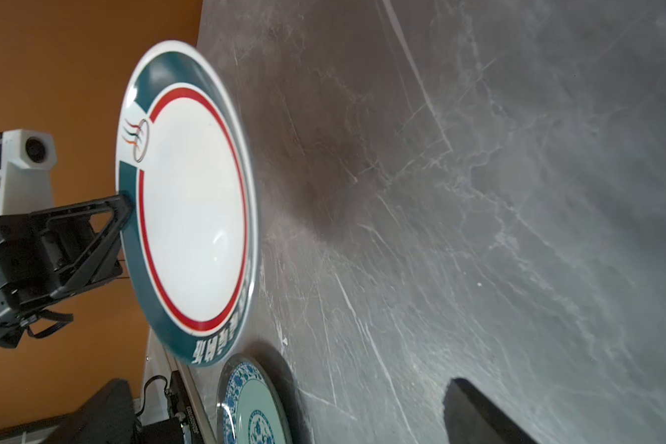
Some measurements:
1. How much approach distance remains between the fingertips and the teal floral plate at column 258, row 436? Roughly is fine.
In the pointing direction, the distance still to close between the jaws and the teal floral plate at column 258, row 436 is 0.13 meters.
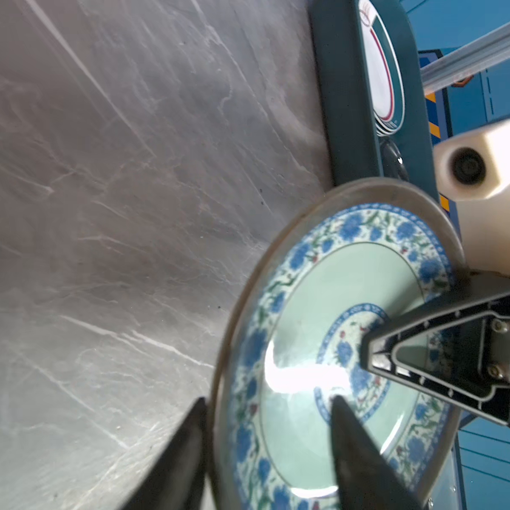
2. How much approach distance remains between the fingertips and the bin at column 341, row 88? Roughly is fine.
In the pointing direction, the distance still to close between the jaws and the bin at column 341, row 88 is 0.33 meters.
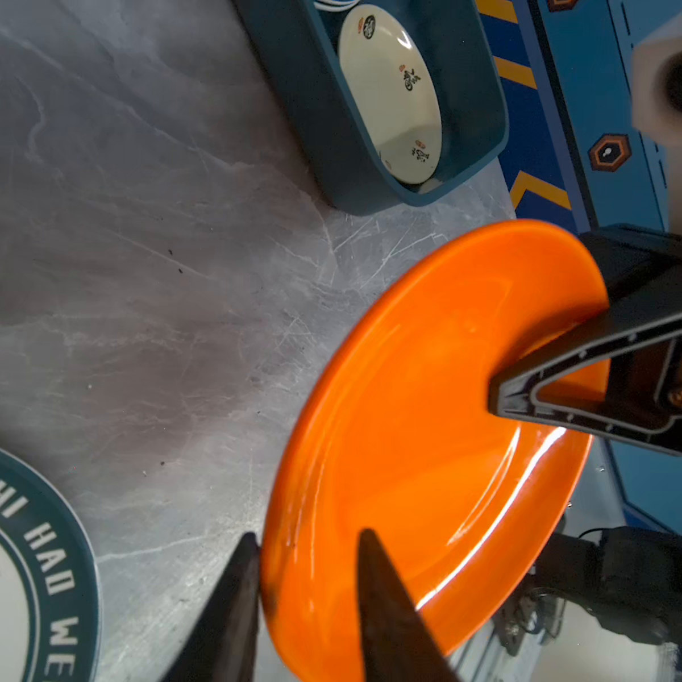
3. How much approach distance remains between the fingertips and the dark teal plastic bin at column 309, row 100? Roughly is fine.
In the pointing direction, the distance still to close between the jaws and the dark teal plastic bin at column 309, row 100 is 0.24 meters.
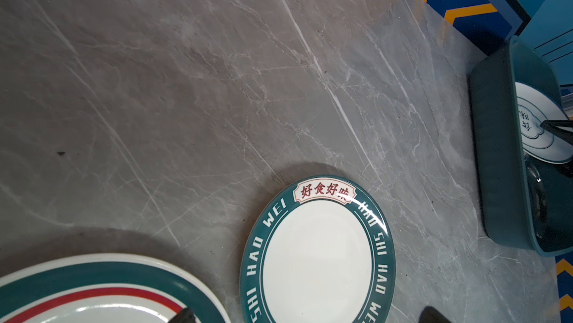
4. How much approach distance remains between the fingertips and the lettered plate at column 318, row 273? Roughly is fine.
In the pointing direction, the distance still to close between the jaws and the lettered plate at column 318, row 273 is 0.11 meters.
